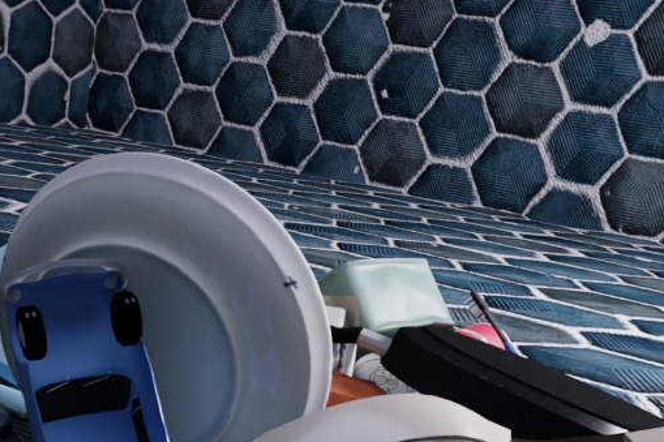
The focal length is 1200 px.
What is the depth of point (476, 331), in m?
0.88
